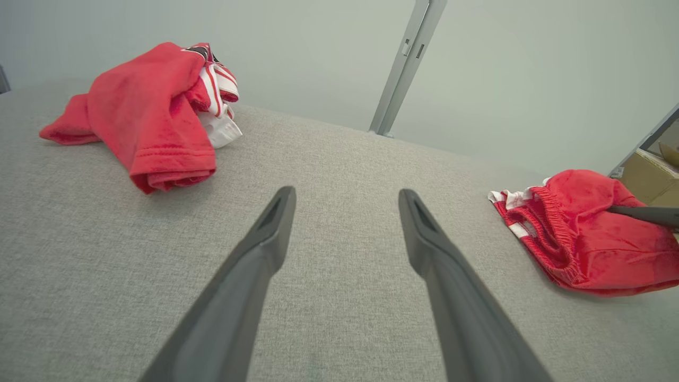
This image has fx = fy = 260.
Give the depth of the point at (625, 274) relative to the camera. 242mm
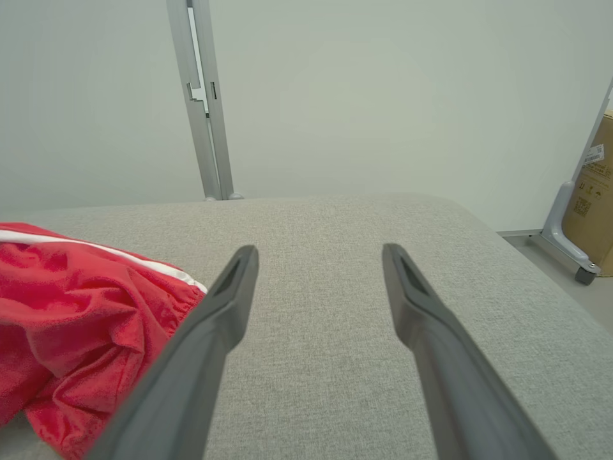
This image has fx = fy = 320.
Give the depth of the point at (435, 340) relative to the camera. 73mm
